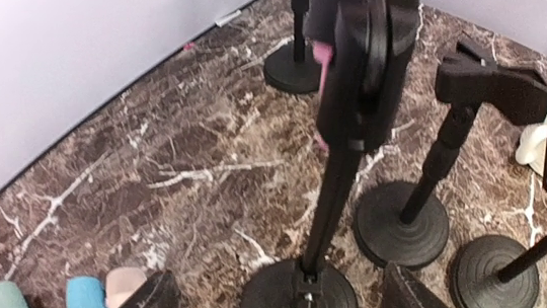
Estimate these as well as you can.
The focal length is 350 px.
* **claw tip to the tall stand located at 291,69 distance:** 17.5 inches
